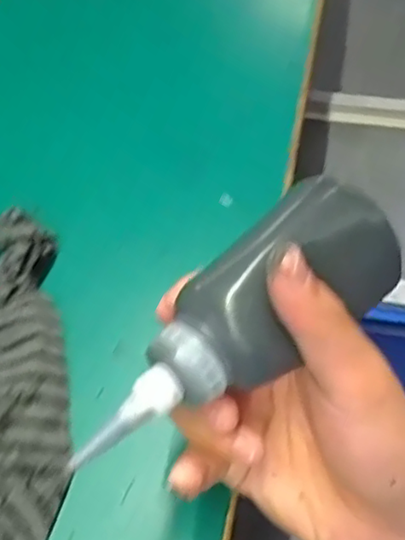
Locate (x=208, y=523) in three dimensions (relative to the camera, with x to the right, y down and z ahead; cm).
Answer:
(0.3, 12.7, 31.8)

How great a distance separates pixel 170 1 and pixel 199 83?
14.2 centimetres

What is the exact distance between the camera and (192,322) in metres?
0.216

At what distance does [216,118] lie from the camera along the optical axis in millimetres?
1010

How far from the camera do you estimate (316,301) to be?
20.9 cm

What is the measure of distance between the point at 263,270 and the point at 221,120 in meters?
0.839

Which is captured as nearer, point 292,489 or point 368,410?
point 368,410

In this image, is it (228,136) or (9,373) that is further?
(228,136)

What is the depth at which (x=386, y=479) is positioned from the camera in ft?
0.742

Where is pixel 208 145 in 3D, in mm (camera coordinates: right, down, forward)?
(11, -219, 1052)

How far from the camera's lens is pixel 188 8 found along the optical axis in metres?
0.875

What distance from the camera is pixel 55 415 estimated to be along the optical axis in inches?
12.23

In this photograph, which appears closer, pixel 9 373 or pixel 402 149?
pixel 9 373

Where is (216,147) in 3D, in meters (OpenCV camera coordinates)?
(0.026, -0.217, 1.057)

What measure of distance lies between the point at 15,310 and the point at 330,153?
0.765 meters

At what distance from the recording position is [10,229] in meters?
0.339

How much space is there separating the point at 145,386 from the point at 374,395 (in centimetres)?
8.1

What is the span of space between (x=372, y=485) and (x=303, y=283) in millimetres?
82

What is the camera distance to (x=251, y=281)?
0.212m

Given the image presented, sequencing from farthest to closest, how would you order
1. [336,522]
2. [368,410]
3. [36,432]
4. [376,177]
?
[376,177]
[36,432]
[336,522]
[368,410]

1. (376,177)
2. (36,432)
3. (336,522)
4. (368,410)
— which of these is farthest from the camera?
(376,177)

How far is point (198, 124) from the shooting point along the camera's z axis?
1027mm

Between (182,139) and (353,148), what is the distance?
290mm
